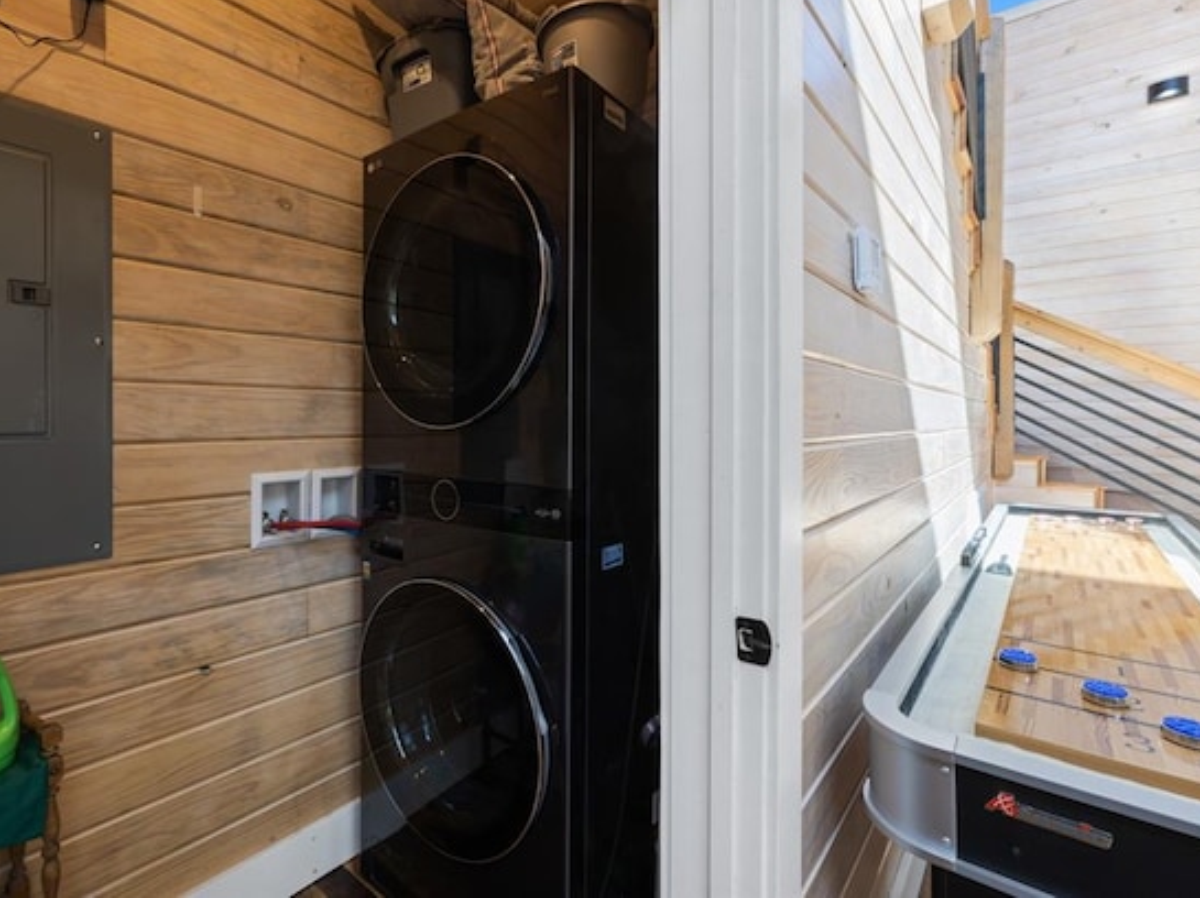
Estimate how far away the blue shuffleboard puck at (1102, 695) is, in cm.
87.6
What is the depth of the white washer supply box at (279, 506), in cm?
138.9
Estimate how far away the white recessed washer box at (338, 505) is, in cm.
149.4
